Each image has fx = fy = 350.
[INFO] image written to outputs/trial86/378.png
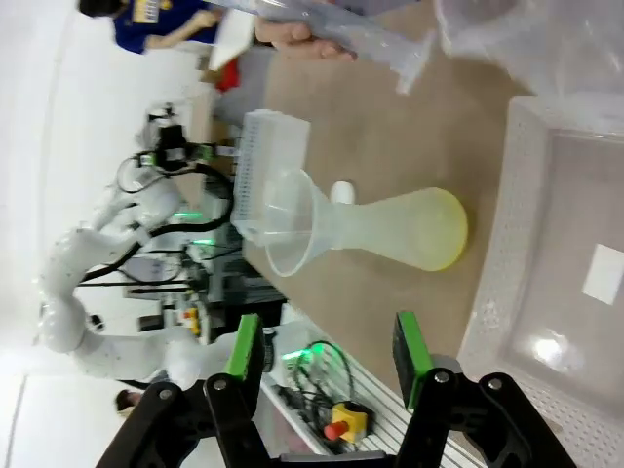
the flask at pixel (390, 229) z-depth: 35.2 cm
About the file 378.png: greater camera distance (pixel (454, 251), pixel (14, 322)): pixel (14, 322)
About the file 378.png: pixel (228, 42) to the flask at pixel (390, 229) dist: 131.7 cm
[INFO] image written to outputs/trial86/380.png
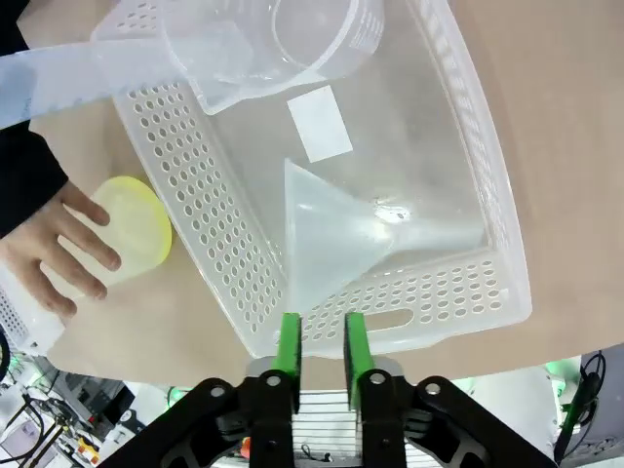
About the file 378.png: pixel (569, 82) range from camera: 27.1 cm
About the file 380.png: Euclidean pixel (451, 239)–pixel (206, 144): 21.2 cm
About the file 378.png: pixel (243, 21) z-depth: 114.1 cm
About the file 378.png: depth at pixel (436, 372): 10.1 cm
